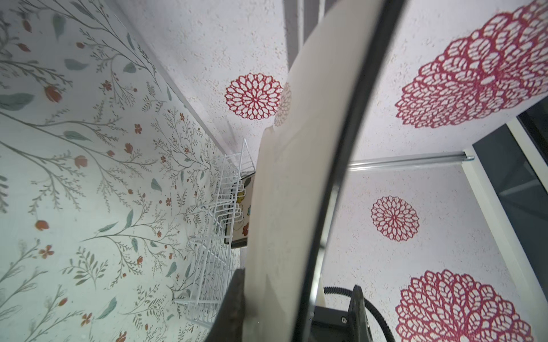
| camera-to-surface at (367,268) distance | 74.4 centimetres |
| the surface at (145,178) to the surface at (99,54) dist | 18.3 centimetres |
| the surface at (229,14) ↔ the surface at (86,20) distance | 22.0 centimetres |
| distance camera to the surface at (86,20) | 25.9 centimetres |
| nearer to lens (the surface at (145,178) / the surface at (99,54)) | the surface at (99,54) |
